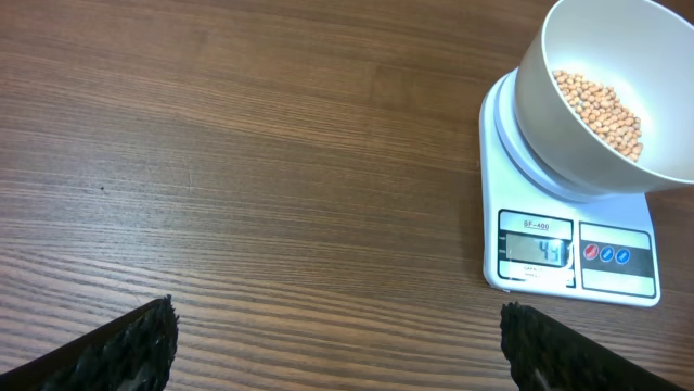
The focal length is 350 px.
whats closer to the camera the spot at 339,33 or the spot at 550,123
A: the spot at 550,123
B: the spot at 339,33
A
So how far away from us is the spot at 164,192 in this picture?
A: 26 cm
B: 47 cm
A
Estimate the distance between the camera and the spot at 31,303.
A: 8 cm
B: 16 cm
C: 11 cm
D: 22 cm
D
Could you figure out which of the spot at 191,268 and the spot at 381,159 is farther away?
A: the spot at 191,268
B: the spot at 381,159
B
